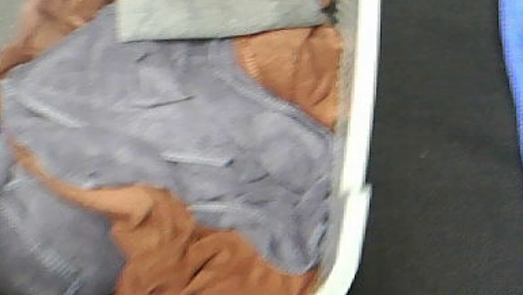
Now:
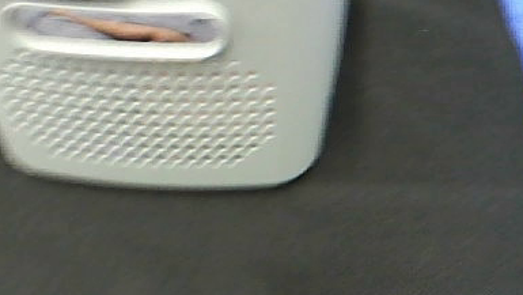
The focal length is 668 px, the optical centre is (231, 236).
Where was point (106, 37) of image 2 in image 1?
out of view
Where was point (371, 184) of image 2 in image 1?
out of view
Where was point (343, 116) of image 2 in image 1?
hidden
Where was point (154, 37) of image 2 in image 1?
out of view
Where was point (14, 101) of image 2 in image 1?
out of view
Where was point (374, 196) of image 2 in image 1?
out of view
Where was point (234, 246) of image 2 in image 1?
out of view
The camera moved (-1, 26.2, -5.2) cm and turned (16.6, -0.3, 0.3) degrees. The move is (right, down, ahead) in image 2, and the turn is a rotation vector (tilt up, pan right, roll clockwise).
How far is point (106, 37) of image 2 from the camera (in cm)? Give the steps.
Match in image 1: out of view, so can't triangulate
Depth ≈ 37.8 cm
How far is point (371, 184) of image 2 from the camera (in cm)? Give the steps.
Match in image 1: out of view, so can't triangulate
Depth ≈ 47.2 cm
